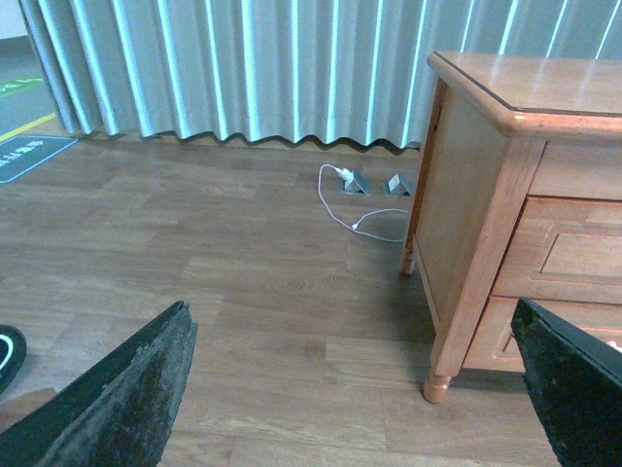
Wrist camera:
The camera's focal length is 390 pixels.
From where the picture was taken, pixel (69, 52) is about 149.1 centimeters away.
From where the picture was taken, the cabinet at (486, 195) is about 45.1 centimeters away.
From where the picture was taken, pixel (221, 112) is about 159.7 centimeters away.
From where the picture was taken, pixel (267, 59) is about 150.3 centimeters away.
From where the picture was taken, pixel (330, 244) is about 109.2 centimeters away.
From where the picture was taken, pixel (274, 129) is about 167.8 centimeters away.
